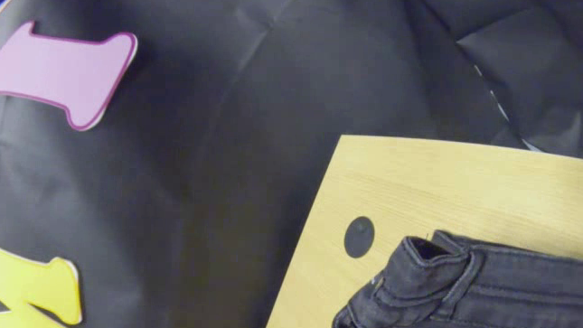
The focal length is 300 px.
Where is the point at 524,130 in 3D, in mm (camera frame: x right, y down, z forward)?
(704, -163, 684)

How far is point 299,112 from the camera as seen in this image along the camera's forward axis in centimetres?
48.3

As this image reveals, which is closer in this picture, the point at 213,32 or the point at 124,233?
the point at 124,233

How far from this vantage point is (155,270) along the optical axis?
38.4 cm

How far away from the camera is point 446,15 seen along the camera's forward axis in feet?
1.737

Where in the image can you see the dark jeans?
(493,321)

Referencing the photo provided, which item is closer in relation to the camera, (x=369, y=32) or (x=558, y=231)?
(x=558, y=231)

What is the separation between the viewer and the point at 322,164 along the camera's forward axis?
0.503 meters

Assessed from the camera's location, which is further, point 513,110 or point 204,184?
point 513,110

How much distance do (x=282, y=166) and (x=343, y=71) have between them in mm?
221

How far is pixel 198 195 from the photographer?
0.417m

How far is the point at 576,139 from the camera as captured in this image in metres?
0.558

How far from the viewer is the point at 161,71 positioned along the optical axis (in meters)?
0.396

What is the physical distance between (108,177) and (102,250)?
124 mm

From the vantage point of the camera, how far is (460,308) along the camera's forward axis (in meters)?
0.113

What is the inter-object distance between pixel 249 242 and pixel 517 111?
2.687 ft

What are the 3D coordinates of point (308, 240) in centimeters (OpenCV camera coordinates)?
(2.7, 14.3, 46.1)

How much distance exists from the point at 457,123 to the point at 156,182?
646 millimetres
